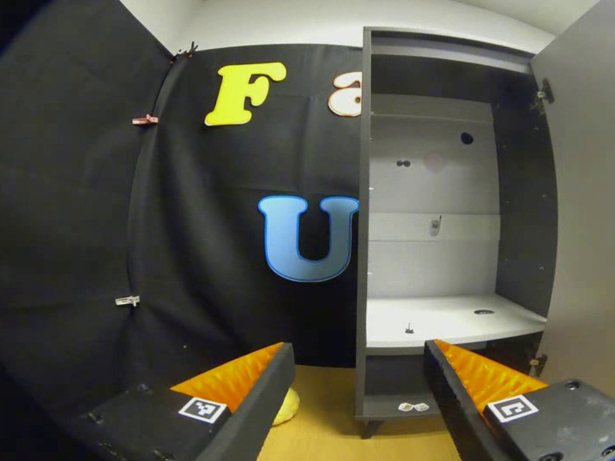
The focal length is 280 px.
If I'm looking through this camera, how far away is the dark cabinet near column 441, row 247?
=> about 24.5 inches
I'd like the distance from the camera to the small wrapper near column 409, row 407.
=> about 16.7 inches
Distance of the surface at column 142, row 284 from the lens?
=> about 34.2 inches
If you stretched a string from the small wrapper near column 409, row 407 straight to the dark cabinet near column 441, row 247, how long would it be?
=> about 17.4 inches
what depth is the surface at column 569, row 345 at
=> about 9.9 inches
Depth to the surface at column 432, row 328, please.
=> about 16.8 inches
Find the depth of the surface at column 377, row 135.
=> about 26.0 inches
